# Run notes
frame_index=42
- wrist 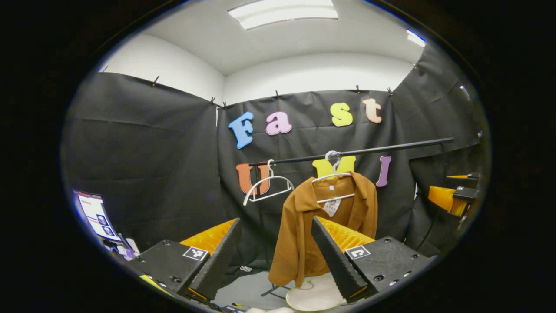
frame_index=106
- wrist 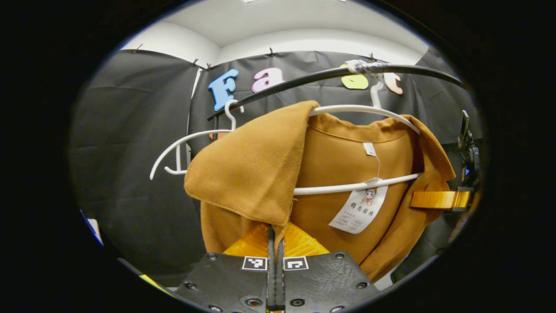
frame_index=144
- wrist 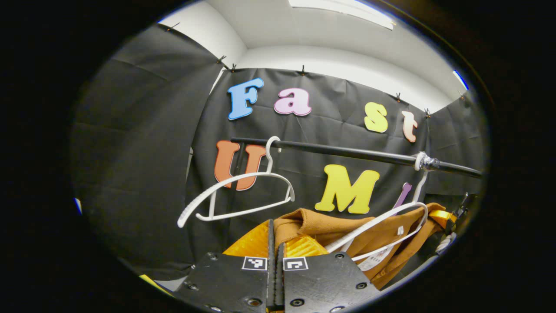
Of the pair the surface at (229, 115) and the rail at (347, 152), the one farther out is the surface at (229, 115).
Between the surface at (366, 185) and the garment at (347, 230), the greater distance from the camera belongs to the surface at (366, 185).
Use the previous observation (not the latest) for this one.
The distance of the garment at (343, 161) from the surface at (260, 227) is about 106 mm.
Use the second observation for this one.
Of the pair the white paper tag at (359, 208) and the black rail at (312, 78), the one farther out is the black rail.
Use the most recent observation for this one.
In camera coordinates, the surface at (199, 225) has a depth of 685 mm.
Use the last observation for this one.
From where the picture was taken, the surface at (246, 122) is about 759 mm away.
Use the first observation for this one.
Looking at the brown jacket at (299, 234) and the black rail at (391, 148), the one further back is the brown jacket.
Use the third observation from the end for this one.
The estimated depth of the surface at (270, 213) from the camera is 1001 mm.
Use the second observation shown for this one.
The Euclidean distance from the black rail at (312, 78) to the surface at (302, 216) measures 204 mm.
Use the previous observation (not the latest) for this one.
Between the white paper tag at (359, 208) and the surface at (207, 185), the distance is 156 mm.
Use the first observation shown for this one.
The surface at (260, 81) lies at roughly 1674 mm from the camera.
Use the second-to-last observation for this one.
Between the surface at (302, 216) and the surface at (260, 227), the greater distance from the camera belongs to the surface at (302, 216).
